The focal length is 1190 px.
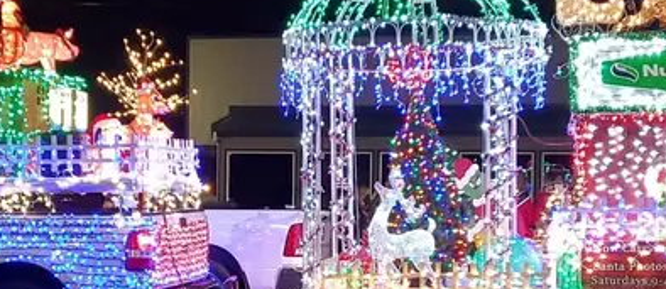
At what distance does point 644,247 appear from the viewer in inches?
326

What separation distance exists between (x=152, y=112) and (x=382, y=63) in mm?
4791

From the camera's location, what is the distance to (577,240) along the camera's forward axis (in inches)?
330

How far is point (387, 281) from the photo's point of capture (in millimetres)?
10112

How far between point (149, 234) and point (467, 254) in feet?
9.63

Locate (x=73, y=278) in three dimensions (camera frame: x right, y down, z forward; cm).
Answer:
(-203, 105, 937)

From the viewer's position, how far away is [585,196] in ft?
30.4

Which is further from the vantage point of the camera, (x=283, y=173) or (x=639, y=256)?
(x=283, y=173)

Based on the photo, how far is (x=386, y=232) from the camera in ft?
33.9

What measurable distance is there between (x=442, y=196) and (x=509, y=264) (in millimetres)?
976

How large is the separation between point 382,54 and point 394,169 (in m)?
1.21

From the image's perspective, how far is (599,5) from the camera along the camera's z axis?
9.15 m

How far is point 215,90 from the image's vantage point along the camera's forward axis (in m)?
22.0

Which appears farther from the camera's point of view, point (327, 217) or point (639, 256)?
point (327, 217)

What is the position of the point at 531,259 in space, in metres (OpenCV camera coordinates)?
(1.67, 0.96, 10.00)

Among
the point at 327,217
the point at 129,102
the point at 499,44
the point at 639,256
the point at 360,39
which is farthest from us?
the point at 360,39

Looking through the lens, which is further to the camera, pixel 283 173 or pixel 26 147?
pixel 283 173

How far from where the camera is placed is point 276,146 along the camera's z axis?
20938 mm

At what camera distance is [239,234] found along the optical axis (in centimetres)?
1365

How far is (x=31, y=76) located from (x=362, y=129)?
10895mm

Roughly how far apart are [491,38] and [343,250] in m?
2.78

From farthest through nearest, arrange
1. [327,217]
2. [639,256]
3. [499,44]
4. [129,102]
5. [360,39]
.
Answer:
[360,39], [129,102], [327,217], [499,44], [639,256]

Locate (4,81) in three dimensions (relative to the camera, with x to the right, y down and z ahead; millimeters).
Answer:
(-2784, -531, 10085)
